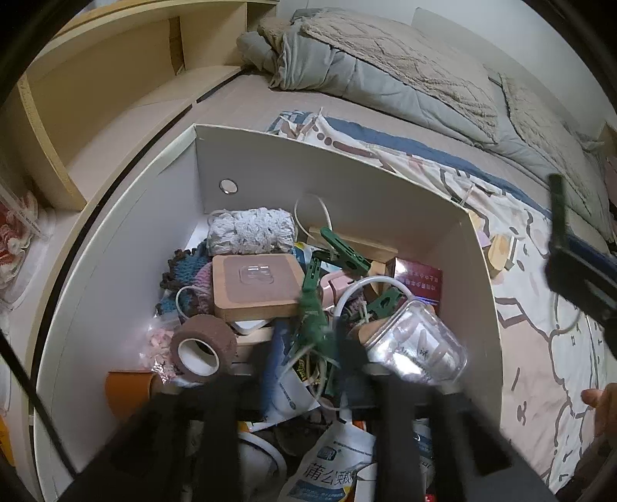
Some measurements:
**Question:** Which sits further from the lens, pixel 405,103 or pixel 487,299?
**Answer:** Pixel 405,103.

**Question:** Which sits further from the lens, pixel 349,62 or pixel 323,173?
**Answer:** Pixel 349,62.

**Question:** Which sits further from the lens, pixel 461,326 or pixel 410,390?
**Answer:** Pixel 461,326.

